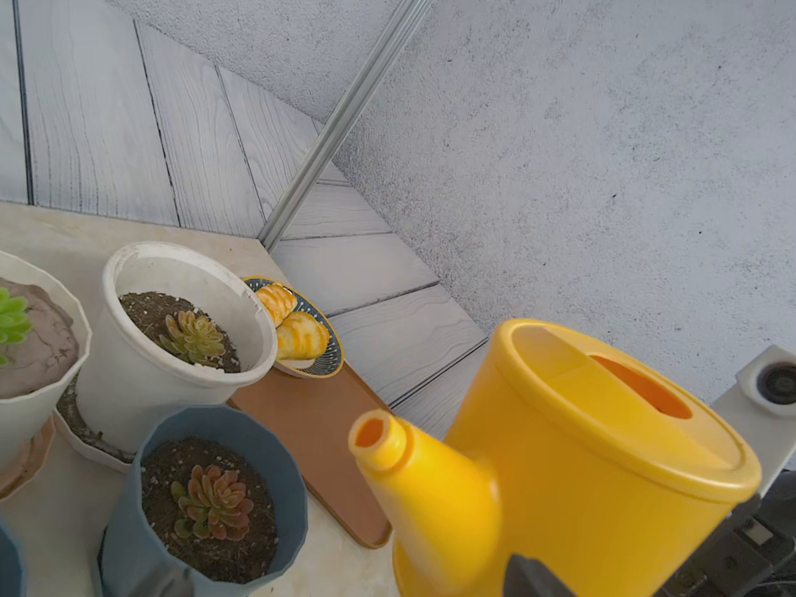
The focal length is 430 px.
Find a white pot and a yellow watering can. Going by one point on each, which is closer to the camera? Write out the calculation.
White pot: at (137, 384), depth ≈ 35.6 cm
Yellow watering can: at (587, 472), depth ≈ 13.8 cm
Comparison: 13.8 < 35.6
Answer: yellow watering can
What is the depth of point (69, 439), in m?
0.375
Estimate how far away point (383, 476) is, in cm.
13.7
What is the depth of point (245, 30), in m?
0.602
